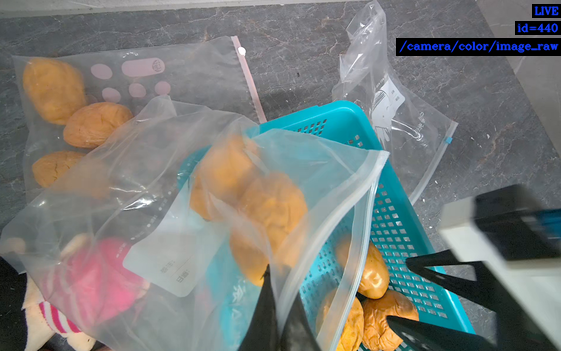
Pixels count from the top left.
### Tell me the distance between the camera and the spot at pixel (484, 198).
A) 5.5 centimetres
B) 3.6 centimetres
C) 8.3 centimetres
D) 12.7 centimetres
D)

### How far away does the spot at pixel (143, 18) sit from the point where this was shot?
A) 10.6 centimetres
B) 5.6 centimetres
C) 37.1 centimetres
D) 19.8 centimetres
C)

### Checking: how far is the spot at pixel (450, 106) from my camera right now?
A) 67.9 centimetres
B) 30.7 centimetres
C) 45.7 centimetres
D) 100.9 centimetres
C)

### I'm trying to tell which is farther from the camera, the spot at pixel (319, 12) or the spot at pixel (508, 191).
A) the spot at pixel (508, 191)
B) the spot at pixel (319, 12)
B)

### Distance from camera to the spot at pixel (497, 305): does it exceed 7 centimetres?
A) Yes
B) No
A)

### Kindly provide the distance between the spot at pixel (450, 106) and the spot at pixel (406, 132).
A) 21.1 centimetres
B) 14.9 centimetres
B)

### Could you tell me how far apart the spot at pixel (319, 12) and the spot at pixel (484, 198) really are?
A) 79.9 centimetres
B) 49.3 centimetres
B)

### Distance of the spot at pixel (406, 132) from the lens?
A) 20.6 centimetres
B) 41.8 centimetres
B)

